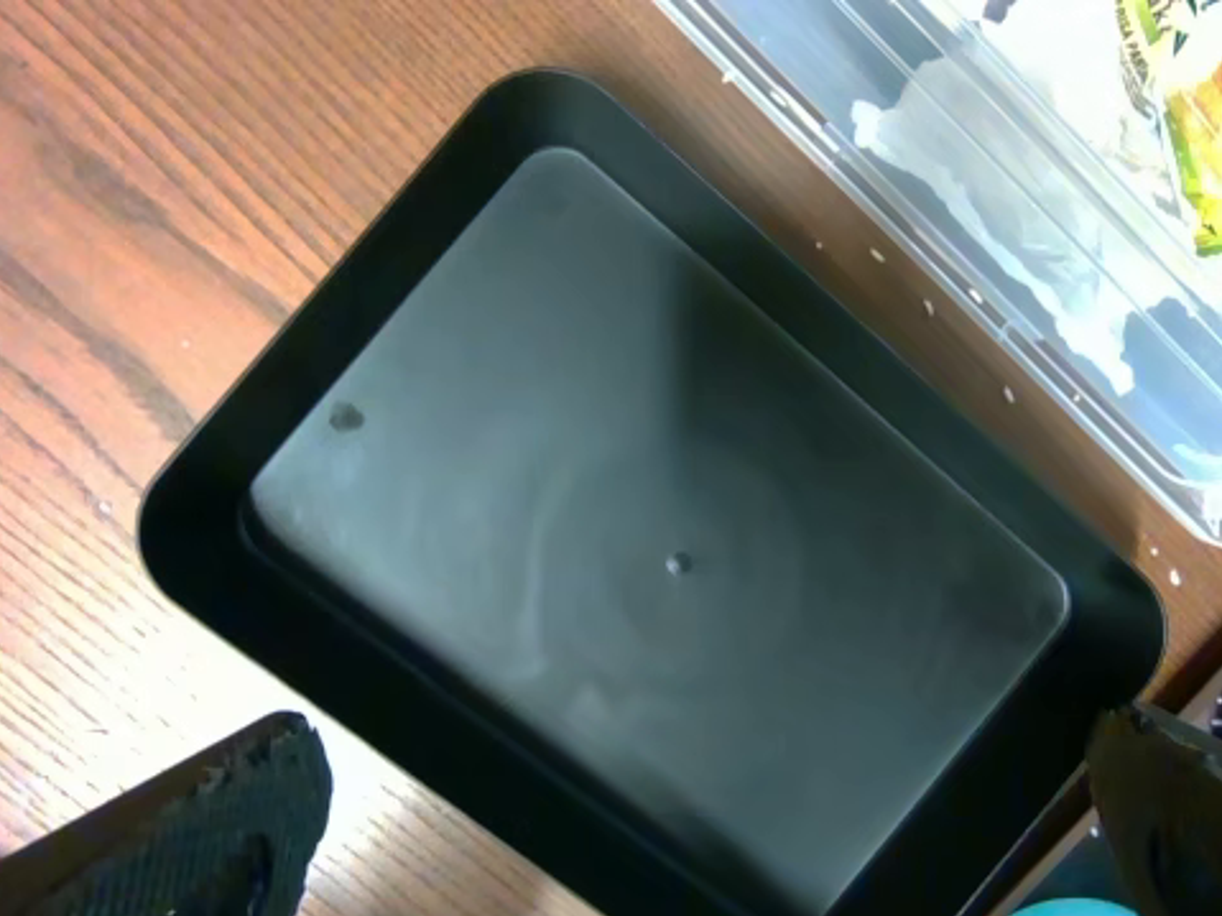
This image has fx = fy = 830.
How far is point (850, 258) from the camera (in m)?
0.283
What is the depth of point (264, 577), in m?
0.265
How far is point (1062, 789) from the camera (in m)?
0.264
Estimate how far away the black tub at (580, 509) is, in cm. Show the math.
Actual size ~ 27.3 cm
Edges: (319, 287), (993, 861)
Size in the image = sqrt((993 - 319)**2 + (861 - 287)**2) = 885 px
Distance from the camera = focal length * actual size / size in the image = 830 * 27.3 / 885 = 25.6 cm
